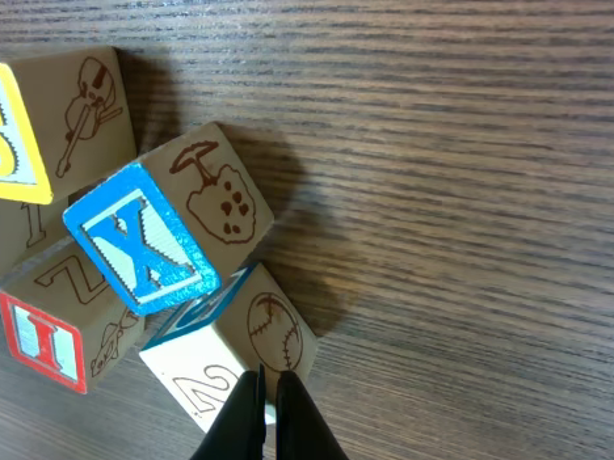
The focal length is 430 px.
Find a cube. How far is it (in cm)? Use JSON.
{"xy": [30, 109], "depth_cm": 8.4}
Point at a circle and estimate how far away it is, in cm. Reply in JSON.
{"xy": [276, 334], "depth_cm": 10.8}
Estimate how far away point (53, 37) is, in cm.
10.8
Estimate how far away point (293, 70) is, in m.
0.090
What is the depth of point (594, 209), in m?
0.082
